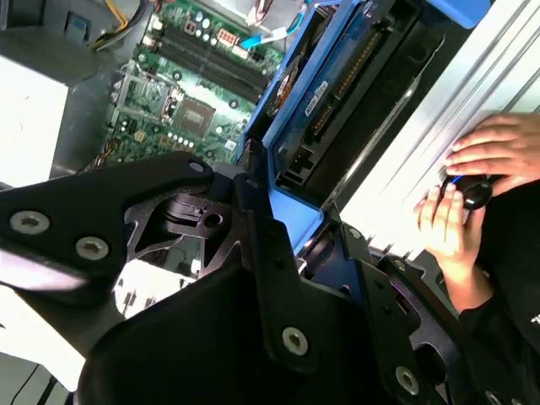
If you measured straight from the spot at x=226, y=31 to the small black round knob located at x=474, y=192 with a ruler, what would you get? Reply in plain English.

They're about 15.4 inches apart.

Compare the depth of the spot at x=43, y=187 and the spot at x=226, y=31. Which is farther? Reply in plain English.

The spot at x=226, y=31, it's more distant.

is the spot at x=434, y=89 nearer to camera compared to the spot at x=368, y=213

Yes

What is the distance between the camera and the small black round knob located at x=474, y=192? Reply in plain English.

18.2 inches from the camera.

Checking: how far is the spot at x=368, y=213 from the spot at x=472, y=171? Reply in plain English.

Just about 6.2 inches.

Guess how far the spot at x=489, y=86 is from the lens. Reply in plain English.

Looks like 17.2 inches.

